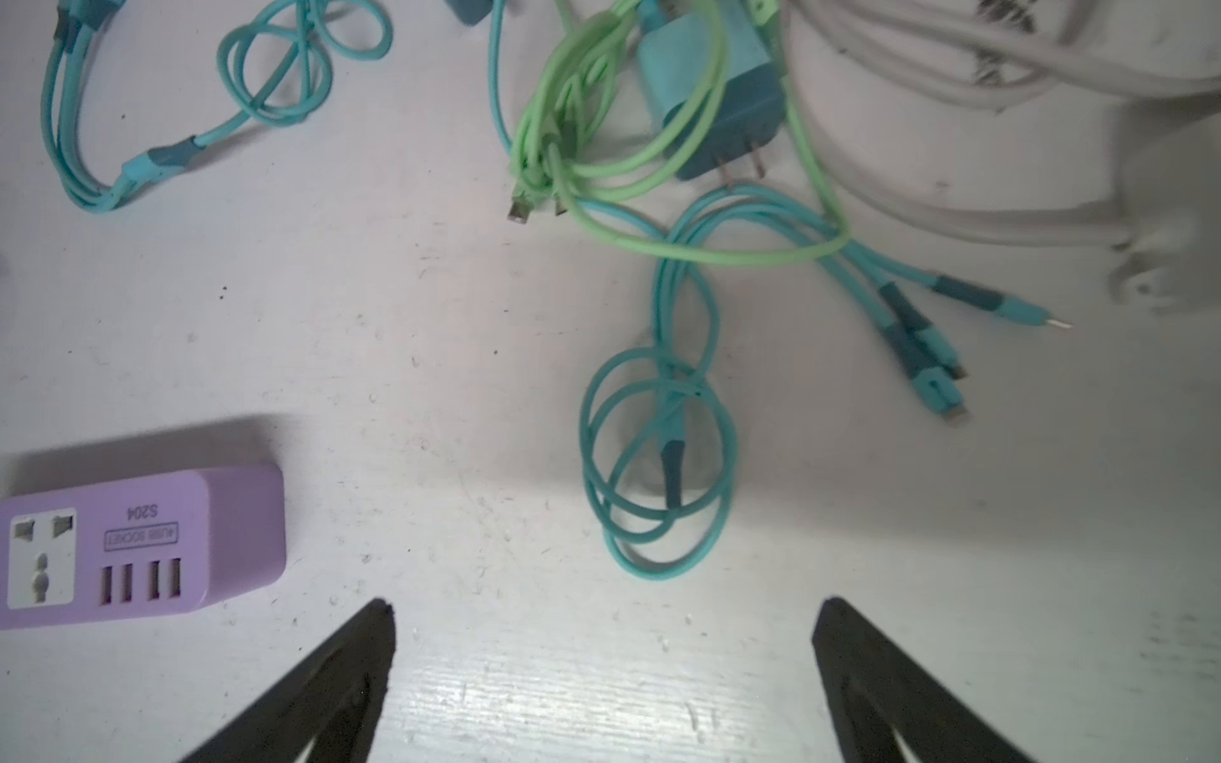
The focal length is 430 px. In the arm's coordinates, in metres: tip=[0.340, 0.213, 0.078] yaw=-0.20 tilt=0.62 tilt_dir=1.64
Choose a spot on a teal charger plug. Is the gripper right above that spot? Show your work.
Teal charger plug: pixel (676, 43)
Where the gripper would land: (637, 541)
Gap right in the picture ≈ 0.019 m
Gap up in the picture ≈ 0.165 m
Picture right, in the arm's axes = (cos(yaw), sin(yaw)) = (cos(-0.20), sin(-0.20)) = (0.980, -0.199)
Picture up, in the arm's axes = (-sin(yaw), cos(yaw)) = (0.199, 0.980)
Move = gap right × picture right + gap up × picture up = 0.019 × (0.980, -0.199) + 0.165 × (0.199, 0.980) = (0.051, 0.158) m
Goal = tip + move = (0.340, 0.213) + (0.051, 0.158) = (0.391, 0.371) m
Distance to move = √(0.051² + 0.158²) = 0.166 m
Lined up (within 0.02 m)? 0.166 ≥ 0.02, so no
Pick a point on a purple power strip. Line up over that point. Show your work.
Purple power strip: pixel (159, 544)
Where the gripper would land: (637, 541)
Gap right in the picture ≈ -0.178 m
Gap up in the picture ≈ -0.001 m
Picture right, in the arm's axes = (cos(yaw), sin(yaw)) = (cos(-0.20), sin(-0.20)) = (0.980, -0.199)
Picture up, in the arm's axes = (-sin(yaw), cos(yaw)) = (0.199, 0.980)
Move = gap right × picture right + gap up × picture up = -0.178 × (0.980, -0.199) + (-0.001) × (0.199, 0.980) = (-0.175, 0.034) m
Goal = tip + move = (0.340, 0.213) + (-0.175, 0.034) = (0.165, 0.247) m
Distance to move = √((-0.175)² + 0.034²) = 0.178 m
Lined up already (within 0.02 m)? 0.178 ≥ 0.02, so no
